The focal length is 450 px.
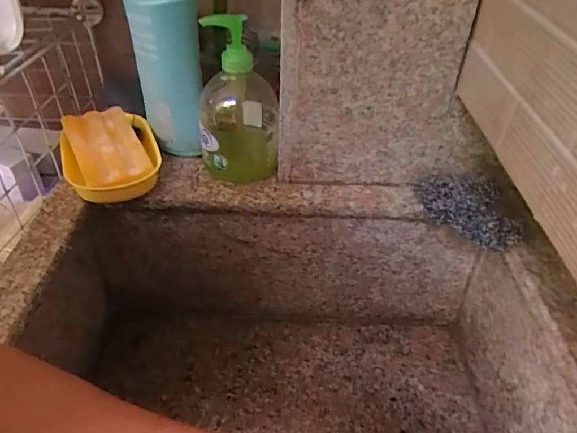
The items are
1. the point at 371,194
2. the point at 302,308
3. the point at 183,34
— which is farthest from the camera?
the point at 302,308

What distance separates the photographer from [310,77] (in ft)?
1.424

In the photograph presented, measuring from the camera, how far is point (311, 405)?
535mm

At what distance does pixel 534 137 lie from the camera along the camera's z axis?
0.301 metres

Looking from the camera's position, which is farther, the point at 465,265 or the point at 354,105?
the point at 465,265

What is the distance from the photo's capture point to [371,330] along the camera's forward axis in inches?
24.30

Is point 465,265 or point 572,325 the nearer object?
point 572,325

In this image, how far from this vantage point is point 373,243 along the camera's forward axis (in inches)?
20.92

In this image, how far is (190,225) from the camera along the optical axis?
52.0cm

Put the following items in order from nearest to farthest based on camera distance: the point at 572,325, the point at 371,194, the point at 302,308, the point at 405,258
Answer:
the point at 572,325, the point at 371,194, the point at 405,258, the point at 302,308

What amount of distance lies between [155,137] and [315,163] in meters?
0.192

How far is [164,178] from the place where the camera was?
19.78 inches

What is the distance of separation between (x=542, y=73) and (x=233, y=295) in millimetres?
432

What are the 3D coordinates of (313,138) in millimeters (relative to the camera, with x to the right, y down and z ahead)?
(26, -82, 473)

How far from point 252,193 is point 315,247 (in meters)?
0.108

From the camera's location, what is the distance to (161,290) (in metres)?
0.588

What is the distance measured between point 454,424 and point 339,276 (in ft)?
0.704

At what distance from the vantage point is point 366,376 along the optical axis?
1.847 ft

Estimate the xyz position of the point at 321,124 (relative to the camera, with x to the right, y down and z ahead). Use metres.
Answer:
(0.034, -0.095, 0.464)

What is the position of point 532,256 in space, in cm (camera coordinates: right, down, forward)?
(22.8, 3.8, 42.1)

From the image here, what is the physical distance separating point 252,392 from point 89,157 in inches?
12.88

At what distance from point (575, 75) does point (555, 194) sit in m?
0.069

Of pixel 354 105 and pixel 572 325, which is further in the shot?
pixel 354 105
